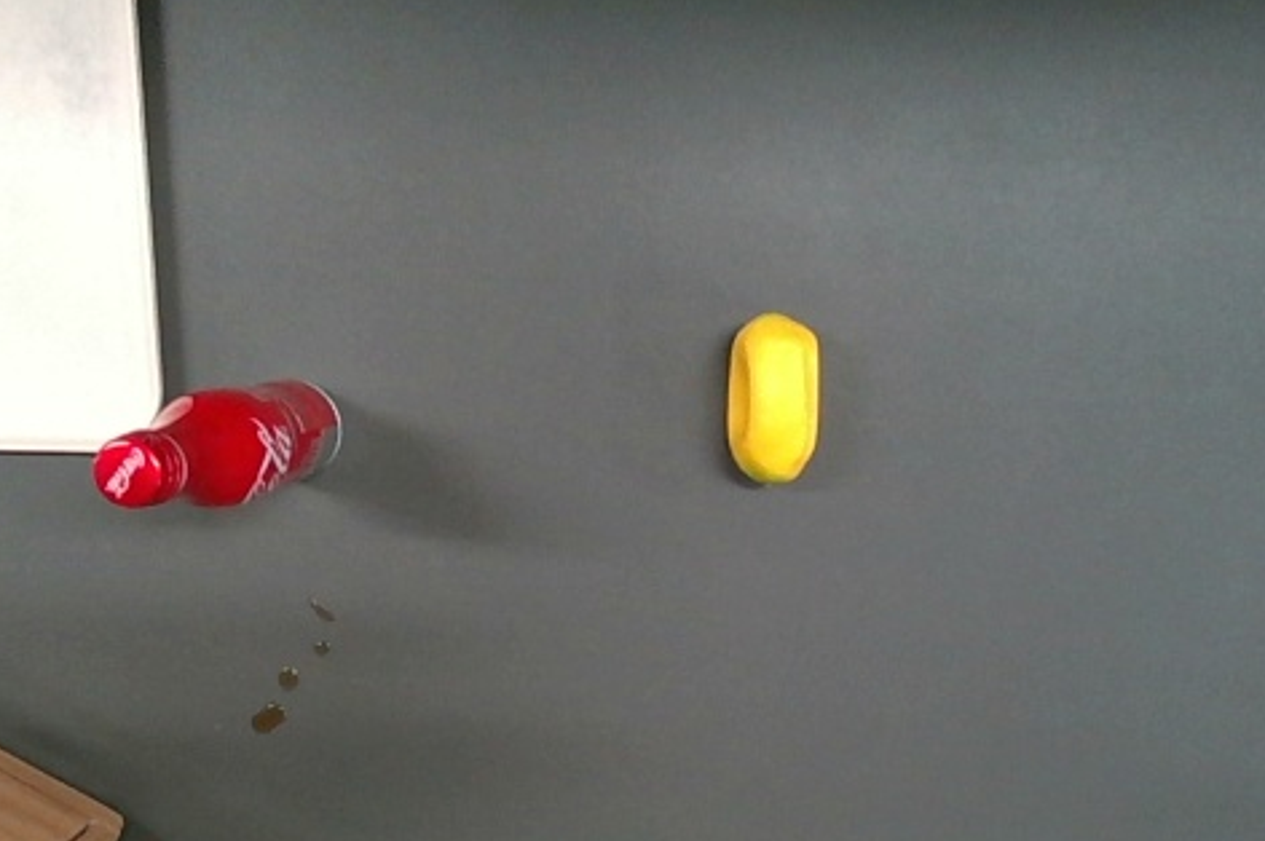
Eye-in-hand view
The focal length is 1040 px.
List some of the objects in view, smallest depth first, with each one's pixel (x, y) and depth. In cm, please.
red coca-cola bottle: [229, 445], 42.7 cm
yellow plastic object: [775, 360], 48.9 cm

